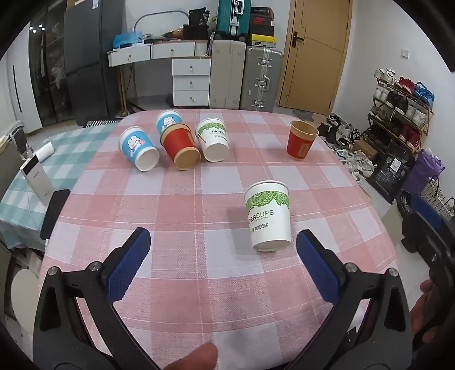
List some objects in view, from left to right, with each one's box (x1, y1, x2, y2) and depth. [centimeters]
blue paper cup: [119, 126, 160, 172], 31.8 cm
blue paper cup: [156, 110, 182, 136], 39.8 cm
red brown paper cup: [160, 124, 201, 170], 33.7 cm
white green paper cup: [196, 118, 230, 162], 36.1 cm
silver suitcase: [209, 40, 246, 109], 129.8 cm
silver suitcase: [240, 46, 282, 112], 137.3 cm
white green paper cup: [245, 180, 292, 252], 22.4 cm
red brown paper cup: [286, 120, 319, 161], 36.3 cm

